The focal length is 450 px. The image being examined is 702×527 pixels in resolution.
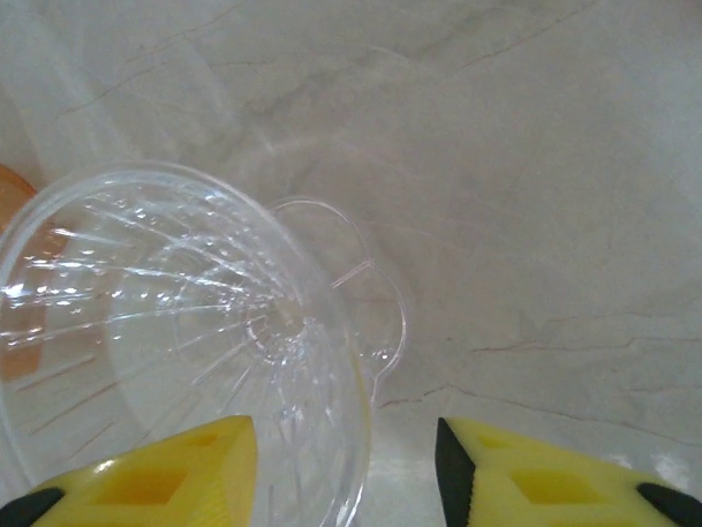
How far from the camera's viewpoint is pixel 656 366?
0.480 ft

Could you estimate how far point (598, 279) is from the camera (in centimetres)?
14.8

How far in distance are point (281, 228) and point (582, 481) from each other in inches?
5.20

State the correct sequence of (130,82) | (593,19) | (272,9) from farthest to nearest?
(130,82)
(272,9)
(593,19)

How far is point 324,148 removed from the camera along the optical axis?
0.551 ft

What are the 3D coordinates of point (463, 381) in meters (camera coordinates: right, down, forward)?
(0.041, 0.043, 0.164)

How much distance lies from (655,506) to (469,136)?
120 mm

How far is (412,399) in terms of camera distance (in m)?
0.170

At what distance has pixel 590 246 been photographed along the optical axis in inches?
5.81

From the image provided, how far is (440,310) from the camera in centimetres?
16.3

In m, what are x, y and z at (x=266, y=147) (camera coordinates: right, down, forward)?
(-0.032, -0.045, 0.174)

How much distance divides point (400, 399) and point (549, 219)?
0.274 feet

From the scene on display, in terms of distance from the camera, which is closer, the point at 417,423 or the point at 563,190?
the point at 563,190

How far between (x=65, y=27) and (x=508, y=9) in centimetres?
18.2

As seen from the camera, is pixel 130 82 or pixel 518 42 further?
pixel 130 82

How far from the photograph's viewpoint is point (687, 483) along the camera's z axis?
14.8 cm

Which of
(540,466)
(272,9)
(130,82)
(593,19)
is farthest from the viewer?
(130,82)

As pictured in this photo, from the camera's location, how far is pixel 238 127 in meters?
0.176

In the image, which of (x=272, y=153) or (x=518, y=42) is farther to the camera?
(x=272, y=153)

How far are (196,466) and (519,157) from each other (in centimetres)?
13.1

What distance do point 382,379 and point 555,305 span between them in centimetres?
6.7

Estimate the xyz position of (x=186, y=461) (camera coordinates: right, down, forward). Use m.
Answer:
(-0.026, 0.031, 0.070)

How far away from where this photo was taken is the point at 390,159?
0.531 feet
